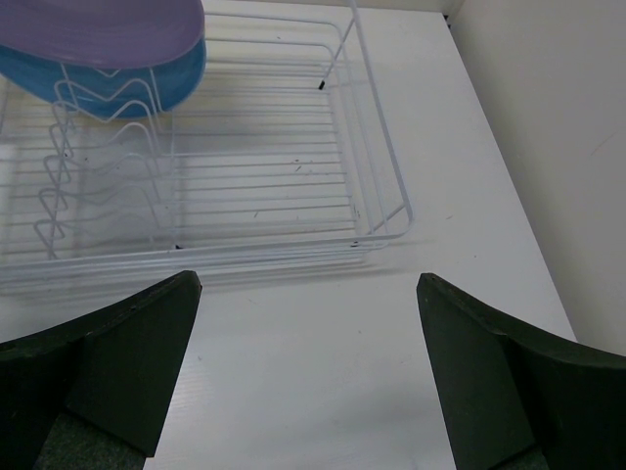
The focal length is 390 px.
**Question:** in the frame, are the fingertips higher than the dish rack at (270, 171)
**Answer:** no

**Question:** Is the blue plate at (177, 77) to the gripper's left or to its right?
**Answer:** left

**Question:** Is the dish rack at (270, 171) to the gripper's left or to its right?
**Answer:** left

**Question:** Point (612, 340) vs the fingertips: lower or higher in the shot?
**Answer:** lower

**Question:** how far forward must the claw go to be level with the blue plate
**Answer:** 293 millimeters

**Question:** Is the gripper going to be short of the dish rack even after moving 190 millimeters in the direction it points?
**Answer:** yes

